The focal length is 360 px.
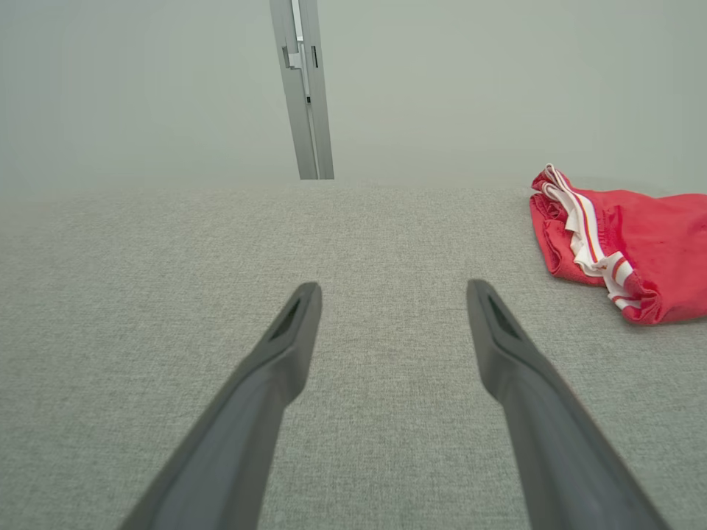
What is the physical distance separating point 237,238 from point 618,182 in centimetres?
46.4

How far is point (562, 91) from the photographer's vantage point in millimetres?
645

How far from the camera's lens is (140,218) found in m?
0.40

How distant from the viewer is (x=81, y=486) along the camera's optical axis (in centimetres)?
18.3

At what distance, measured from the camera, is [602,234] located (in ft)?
0.94

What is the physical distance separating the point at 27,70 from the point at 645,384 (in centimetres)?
108.6

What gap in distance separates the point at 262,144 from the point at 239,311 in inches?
23.21

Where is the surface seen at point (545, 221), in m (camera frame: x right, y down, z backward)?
(0.174, -0.039, -0.318)

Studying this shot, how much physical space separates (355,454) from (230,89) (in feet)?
2.39

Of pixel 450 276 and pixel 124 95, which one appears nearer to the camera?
pixel 450 276

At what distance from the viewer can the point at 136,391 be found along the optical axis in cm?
21.9

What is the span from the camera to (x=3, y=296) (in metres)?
0.30

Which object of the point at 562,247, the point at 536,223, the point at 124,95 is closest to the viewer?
the point at 562,247

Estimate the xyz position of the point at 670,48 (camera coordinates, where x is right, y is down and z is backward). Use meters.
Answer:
(0.561, -0.385, -0.582)

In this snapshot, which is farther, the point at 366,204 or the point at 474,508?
the point at 366,204

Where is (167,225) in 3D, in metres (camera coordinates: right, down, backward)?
(-0.186, -0.040, -0.376)

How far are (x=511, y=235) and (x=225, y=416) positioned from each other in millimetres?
308

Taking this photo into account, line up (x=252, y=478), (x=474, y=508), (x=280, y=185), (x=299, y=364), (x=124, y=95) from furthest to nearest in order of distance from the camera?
(x=124, y=95), (x=280, y=185), (x=474, y=508), (x=299, y=364), (x=252, y=478)

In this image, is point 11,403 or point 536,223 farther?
point 536,223

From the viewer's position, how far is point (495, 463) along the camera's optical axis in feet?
0.57

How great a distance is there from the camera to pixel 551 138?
0.69m

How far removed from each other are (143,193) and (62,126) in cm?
53.1

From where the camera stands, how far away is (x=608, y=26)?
57.9 cm
